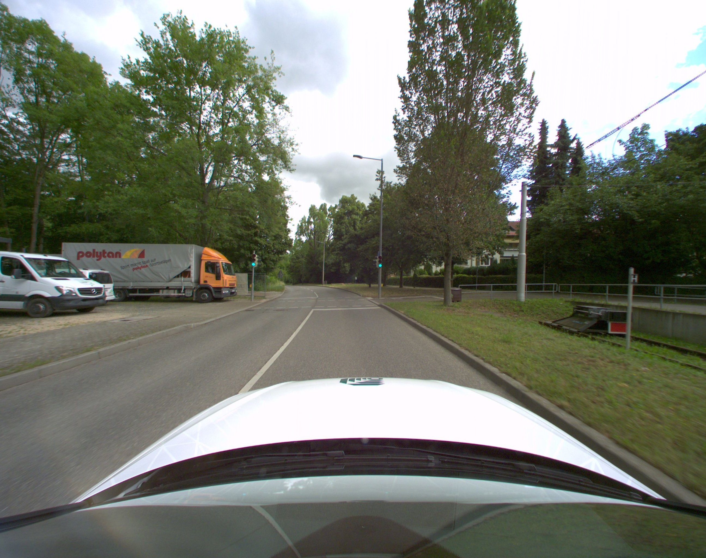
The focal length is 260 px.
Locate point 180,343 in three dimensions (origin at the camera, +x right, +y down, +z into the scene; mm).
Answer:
(-4344, 1612, 6485)

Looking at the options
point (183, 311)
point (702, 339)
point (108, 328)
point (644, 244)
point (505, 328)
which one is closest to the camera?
point (505, 328)

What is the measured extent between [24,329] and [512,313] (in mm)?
18509

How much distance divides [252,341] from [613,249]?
23.7 meters

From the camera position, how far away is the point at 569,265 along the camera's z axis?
20.3 meters

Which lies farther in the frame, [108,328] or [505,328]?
[108,328]

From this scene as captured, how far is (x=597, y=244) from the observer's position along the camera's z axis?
19.7 m

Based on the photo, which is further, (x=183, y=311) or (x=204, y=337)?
(x=183, y=311)

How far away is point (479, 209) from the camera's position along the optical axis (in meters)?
9.51

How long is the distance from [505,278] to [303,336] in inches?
928

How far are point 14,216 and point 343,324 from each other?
33435 millimetres

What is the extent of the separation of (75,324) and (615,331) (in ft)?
56.4

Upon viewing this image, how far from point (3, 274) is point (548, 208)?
92.3 feet

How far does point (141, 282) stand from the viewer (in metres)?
15.6

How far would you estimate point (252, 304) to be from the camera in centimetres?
1611

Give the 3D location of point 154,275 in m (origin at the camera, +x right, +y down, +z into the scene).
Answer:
(-12.05, -0.11, 15.67)

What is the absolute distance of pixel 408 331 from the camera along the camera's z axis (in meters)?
7.52

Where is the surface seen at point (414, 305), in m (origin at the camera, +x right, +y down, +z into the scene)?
(2.67, 1.33, 12.48)

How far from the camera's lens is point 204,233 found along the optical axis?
19.9 meters

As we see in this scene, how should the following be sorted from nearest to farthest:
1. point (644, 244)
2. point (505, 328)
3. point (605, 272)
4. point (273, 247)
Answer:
1. point (505, 328)
2. point (644, 244)
3. point (605, 272)
4. point (273, 247)

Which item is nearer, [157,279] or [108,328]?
[108,328]

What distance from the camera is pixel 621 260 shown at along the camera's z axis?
19731mm

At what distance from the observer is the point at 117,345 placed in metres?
5.76
